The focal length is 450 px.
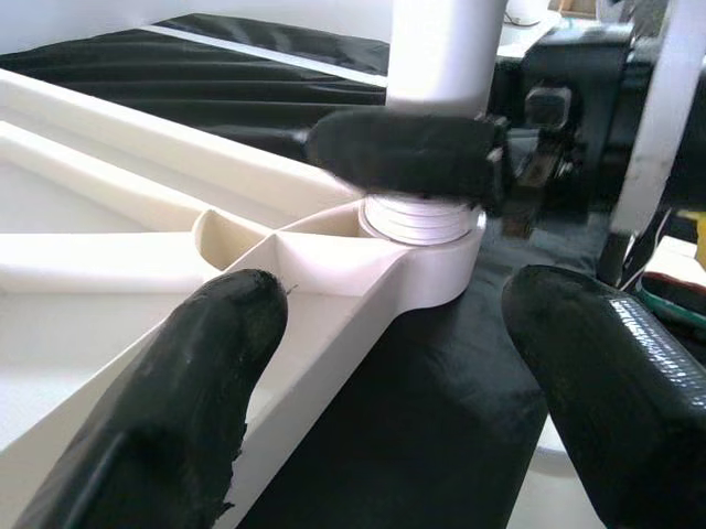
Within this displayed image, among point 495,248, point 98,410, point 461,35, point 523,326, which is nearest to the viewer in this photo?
point 98,410

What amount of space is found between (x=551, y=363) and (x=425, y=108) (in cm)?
8.5

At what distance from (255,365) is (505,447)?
0.103 metres

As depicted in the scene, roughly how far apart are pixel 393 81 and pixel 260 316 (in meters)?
0.090

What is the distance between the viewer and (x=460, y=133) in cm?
12.1

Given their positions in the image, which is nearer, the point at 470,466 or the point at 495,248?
the point at 470,466

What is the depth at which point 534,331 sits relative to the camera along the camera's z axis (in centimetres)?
8.7

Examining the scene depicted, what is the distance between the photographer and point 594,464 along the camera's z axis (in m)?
0.069

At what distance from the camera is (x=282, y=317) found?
98 mm

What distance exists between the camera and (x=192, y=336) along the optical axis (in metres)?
0.068

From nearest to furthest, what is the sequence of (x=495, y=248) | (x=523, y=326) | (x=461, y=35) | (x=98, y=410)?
(x=98, y=410), (x=523, y=326), (x=461, y=35), (x=495, y=248)

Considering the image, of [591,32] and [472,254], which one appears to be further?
[472,254]

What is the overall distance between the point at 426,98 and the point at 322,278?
77 mm

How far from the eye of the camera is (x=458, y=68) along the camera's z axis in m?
0.125

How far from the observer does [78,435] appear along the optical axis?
0.192 feet

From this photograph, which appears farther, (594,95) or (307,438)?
(307,438)

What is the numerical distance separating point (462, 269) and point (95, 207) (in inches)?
7.47

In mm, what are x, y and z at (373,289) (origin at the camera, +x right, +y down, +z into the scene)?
(6, 9, 159)

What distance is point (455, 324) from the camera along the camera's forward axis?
187 millimetres

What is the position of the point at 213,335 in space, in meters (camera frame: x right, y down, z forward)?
(-0.022, 0.011, 0.070)

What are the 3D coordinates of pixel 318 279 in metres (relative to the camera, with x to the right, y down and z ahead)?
(-0.015, 0.006, 0.176)

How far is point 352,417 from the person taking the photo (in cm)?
15.6

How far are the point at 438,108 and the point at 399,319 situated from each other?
0.296 feet
